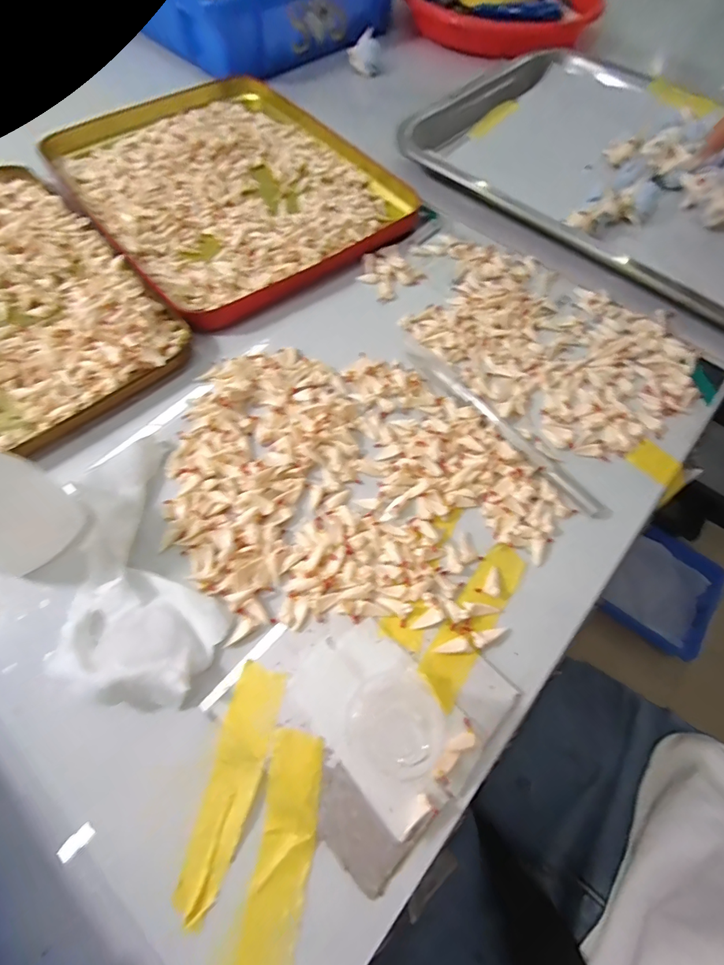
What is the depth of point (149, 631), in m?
0.168
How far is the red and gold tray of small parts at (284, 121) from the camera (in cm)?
32.7
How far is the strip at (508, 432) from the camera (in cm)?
24.0
